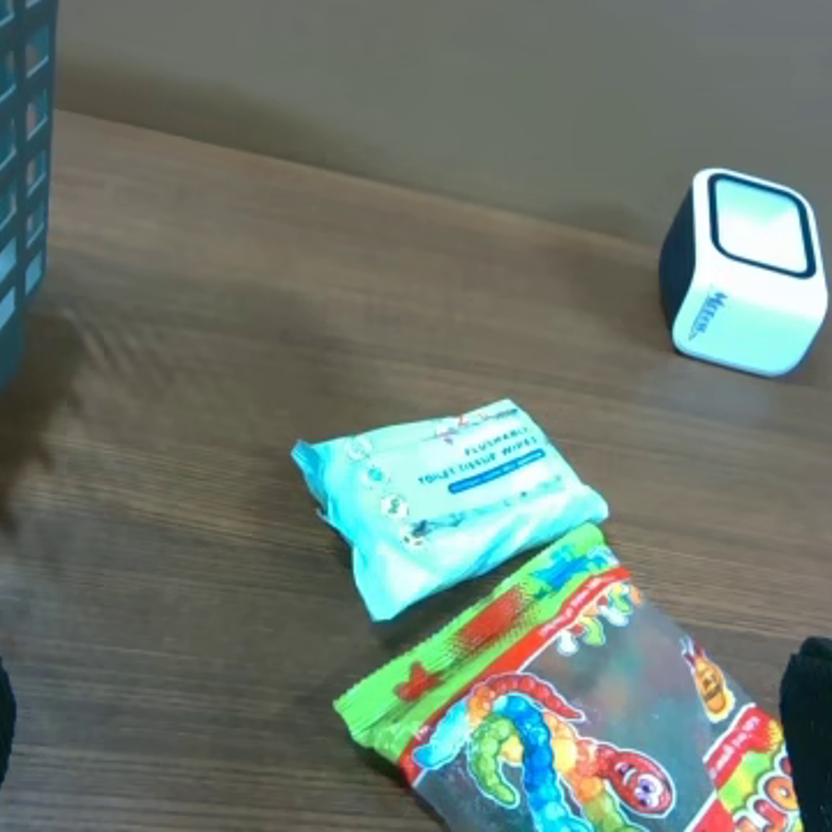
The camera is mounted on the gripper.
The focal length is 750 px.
Not the length, the width: how wide is the white cube scanner? I need it in cm. Reply in plain English.

11.6 centimeters or so.

what depth is the white cube scanner at
I need it in cm. Reply in plain English.

Close to 46.1 centimeters.

